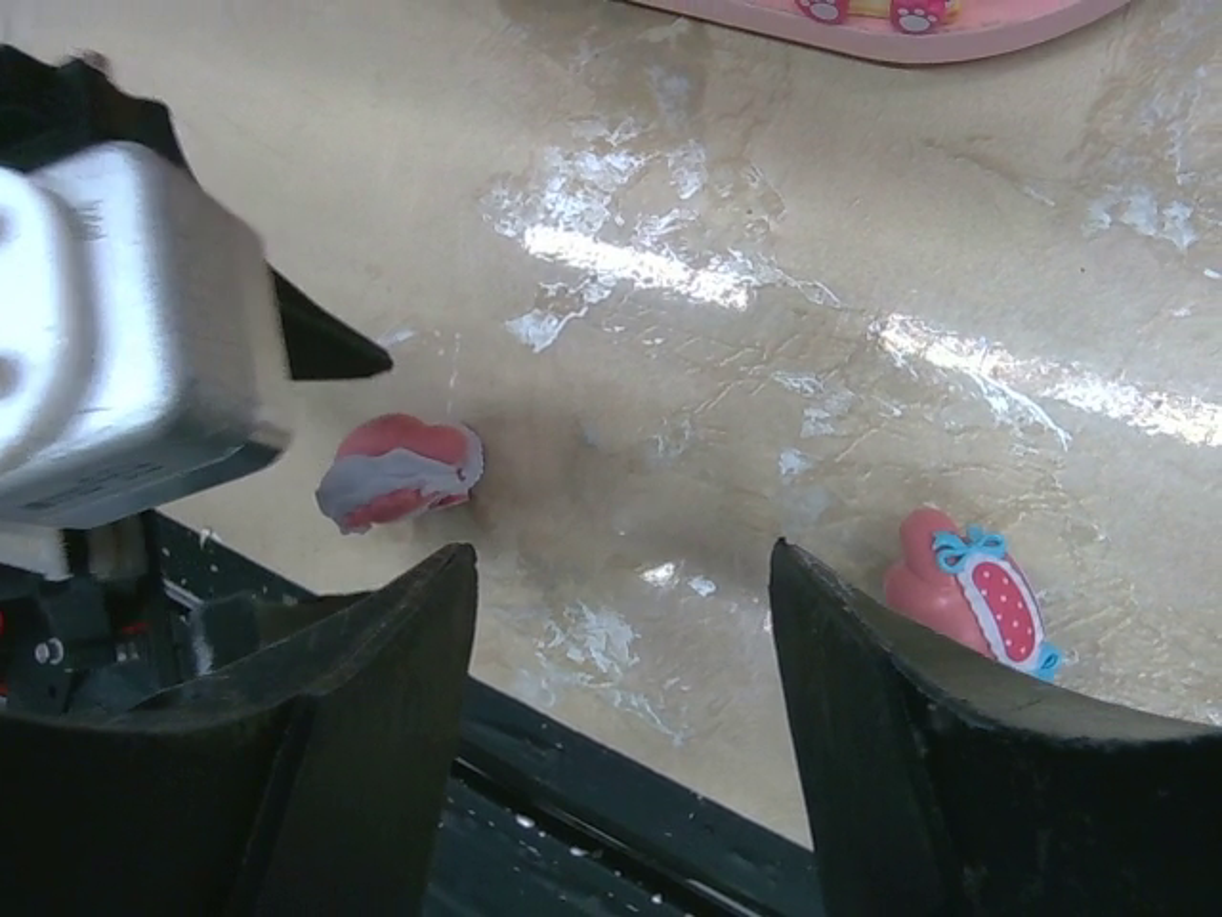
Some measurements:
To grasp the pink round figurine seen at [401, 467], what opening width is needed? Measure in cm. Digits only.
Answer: 3.6
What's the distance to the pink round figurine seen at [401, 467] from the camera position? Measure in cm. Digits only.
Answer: 25.1
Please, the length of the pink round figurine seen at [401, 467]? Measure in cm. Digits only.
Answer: 5.9
